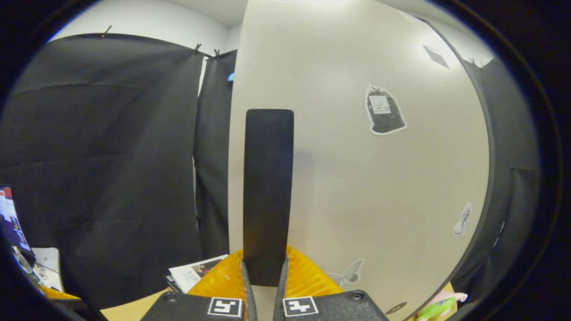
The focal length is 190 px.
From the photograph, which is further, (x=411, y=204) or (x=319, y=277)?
(x=411, y=204)

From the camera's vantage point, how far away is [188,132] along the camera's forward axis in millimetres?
500

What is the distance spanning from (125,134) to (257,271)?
20.93 inches

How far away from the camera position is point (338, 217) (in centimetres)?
14.6

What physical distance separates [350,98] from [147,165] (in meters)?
0.550

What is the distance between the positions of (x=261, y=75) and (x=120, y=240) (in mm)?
614

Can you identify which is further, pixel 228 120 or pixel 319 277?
pixel 228 120

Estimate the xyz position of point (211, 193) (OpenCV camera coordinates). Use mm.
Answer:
(-212, 108, 488)

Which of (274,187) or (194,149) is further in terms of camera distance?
(194,149)

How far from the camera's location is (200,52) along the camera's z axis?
0.458m

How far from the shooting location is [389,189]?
0.141 m

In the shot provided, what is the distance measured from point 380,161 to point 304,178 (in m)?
0.069

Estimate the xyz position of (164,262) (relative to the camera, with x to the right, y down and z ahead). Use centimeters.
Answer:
(-39.8, 38.3, 42.2)

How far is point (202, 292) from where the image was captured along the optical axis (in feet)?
0.215

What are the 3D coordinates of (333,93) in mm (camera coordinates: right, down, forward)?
(44, -68, 151)

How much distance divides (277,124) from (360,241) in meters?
0.134

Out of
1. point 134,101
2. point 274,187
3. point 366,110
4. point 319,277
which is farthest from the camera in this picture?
point 134,101

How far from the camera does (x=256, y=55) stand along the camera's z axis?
16.4 cm

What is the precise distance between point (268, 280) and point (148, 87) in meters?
0.618

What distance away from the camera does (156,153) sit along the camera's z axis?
17.66 inches

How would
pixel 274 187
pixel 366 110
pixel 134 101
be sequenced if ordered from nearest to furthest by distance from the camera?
pixel 274 187
pixel 366 110
pixel 134 101

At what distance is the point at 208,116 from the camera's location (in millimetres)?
500

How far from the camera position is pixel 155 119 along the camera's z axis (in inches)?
17.49
